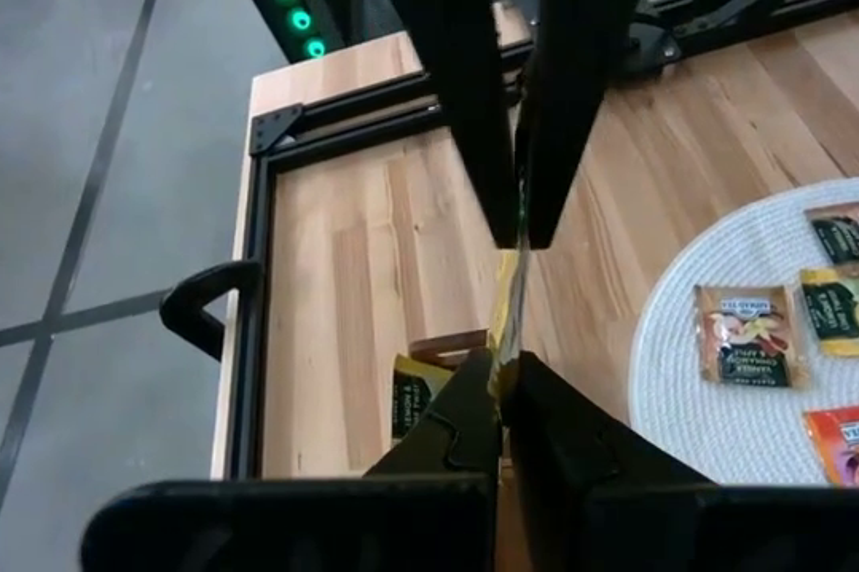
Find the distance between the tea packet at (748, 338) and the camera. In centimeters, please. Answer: Approximately 35.8 cm.
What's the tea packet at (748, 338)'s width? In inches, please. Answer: That'd be about 2.5 in.
